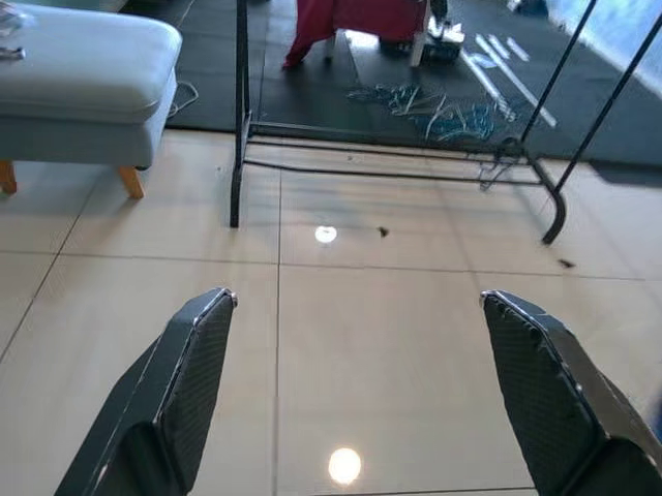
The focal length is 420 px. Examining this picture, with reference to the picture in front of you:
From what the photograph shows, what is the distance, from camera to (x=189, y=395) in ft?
0.254

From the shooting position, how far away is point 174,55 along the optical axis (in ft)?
3.923

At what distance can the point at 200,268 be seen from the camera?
104.4 cm

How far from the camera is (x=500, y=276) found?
1209mm

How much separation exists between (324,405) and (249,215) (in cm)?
58.3

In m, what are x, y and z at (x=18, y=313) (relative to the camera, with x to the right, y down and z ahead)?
(-0.673, 0.145, 0.887)

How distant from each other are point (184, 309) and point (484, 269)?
121.7 centimetres

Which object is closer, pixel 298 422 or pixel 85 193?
pixel 298 422

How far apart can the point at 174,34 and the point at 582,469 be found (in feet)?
4.720

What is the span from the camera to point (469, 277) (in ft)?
3.888

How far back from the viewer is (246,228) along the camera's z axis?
1.168 metres

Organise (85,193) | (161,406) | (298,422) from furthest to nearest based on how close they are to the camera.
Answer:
(85,193), (298,422), (161,406)

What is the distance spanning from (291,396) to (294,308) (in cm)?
21.5

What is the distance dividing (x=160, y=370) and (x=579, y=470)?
2.95 inches

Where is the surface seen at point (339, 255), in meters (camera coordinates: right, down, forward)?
(0.014, 0.027, 1.153)

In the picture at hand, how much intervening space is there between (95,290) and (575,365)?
3.468 ft

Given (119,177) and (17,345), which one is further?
(119,177)

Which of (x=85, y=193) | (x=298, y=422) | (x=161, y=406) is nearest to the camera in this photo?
(x=161, y=406)

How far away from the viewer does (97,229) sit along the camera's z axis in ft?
3.543

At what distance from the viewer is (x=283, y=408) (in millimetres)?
852

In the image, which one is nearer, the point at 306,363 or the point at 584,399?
the point at 584,399

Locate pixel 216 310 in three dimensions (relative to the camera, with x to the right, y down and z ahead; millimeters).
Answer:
(-27, 15, 96)

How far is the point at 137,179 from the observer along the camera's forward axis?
1.157 m
